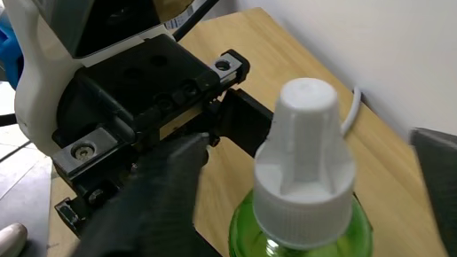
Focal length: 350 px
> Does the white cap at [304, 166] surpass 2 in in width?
no
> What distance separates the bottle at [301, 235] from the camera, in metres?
Depth: 0.09 m.
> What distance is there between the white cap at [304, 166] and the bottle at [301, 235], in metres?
Close to 0.02 m.
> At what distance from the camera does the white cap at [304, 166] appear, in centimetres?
I'd estimate 8 cm.
